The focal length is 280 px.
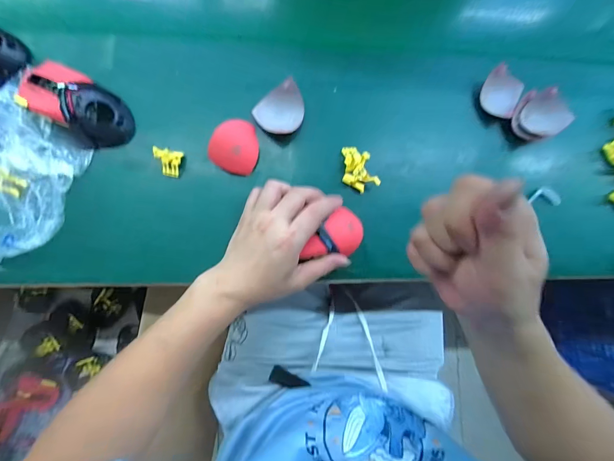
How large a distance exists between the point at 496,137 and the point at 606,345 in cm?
92.2

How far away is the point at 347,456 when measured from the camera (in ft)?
1.011

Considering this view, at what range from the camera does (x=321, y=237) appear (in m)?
0.311

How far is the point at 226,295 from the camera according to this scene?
11.06 inches

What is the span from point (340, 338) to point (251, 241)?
269mm

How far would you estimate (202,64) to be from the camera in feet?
1.168

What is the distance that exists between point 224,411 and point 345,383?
0.623 feet

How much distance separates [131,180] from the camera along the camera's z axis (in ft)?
1.114

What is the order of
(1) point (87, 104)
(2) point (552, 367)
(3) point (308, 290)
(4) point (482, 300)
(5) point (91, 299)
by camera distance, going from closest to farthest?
(4) point (482, 300) → (2) point (552, 367) → (1) point (87, 104) → (3) point (308, 290) → (5) point (91, 299)

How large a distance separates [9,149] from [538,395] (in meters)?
0.552

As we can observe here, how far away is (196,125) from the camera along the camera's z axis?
346mm

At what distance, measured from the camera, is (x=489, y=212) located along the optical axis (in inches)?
5.97

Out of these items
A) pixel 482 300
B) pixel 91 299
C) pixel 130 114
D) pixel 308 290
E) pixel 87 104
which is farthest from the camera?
pixel 91 299

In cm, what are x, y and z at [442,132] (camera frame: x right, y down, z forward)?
(18.6, -13.4, 38.9)

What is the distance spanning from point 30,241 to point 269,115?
0.998 ft

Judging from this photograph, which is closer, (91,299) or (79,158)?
(79,158)

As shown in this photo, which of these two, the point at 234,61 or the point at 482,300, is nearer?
the point at 482,300

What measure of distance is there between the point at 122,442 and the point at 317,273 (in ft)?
0.766

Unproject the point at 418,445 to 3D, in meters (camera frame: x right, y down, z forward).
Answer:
(0.124, 0.238, 0.316)

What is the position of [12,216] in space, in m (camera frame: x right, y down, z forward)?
(-0.324, -0.015, 0.312)

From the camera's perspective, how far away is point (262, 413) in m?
0.399

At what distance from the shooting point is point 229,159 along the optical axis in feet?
1.105

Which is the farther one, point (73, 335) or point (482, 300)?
point (73, 335)
